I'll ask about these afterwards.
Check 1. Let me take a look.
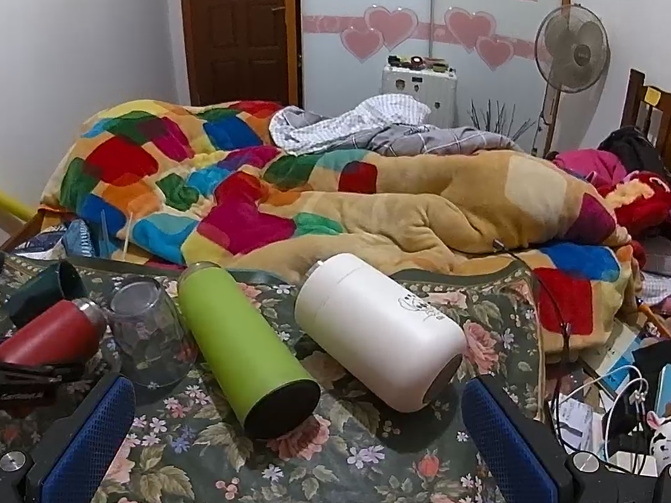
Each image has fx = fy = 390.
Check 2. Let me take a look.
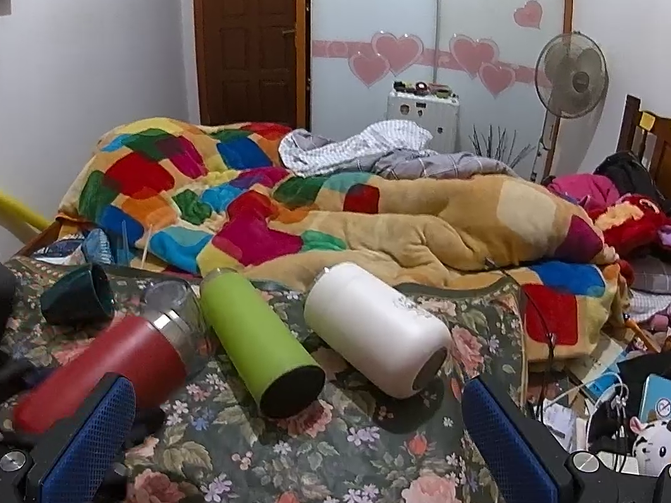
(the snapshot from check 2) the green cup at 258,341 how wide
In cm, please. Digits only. 6.3
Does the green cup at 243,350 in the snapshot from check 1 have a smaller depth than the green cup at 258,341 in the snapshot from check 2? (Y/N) Y
